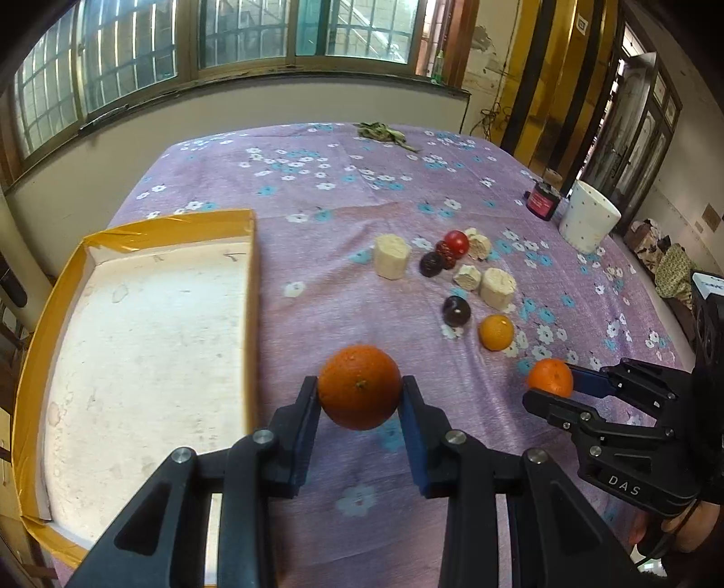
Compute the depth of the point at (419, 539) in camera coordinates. About 13.1cm.
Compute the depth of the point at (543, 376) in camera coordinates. About 14.8cm.
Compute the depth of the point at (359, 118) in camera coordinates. About 109.1cm.
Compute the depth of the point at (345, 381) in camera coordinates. About 10.3cm.
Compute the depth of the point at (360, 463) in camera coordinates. About 16.2cm.
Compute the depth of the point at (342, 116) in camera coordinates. About 106.5cm.
